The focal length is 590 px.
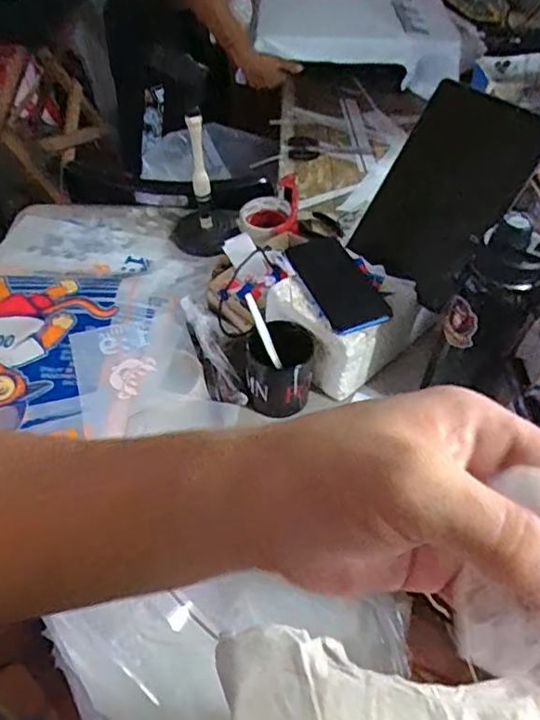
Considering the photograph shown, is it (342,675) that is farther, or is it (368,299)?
(368,299)

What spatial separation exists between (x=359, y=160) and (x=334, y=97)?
0.282 m

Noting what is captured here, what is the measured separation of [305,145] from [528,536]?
121.5cm

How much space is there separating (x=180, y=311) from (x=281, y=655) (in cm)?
49.6

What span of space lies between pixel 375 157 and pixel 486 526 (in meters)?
1.213

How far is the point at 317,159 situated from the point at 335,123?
5.51 inches

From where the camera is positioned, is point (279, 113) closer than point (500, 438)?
No

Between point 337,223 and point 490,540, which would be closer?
point 490,540

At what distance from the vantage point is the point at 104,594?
25.6 centimetres

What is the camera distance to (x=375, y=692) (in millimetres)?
430

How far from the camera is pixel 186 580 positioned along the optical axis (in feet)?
0.791

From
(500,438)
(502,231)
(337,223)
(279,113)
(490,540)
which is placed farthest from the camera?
(279,113)

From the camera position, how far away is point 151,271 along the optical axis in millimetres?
965

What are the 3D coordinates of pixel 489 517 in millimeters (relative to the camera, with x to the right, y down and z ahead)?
(58, 42, 159)

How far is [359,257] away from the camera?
2.544 feet

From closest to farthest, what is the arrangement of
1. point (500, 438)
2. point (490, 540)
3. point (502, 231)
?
1. point (490, 540)
2. point (500, 438)
3. point (502, 231)

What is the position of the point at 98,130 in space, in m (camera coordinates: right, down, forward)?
(-0.726, -0.974, 2.450)

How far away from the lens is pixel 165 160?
128.1 cm

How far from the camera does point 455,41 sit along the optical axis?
135.4cm

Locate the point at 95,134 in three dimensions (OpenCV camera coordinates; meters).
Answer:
(-0.756, -0.978, 2.498)

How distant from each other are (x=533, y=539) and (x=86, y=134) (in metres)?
2.757

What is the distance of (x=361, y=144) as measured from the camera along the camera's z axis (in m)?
1.274

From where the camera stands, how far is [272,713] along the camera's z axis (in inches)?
16.73
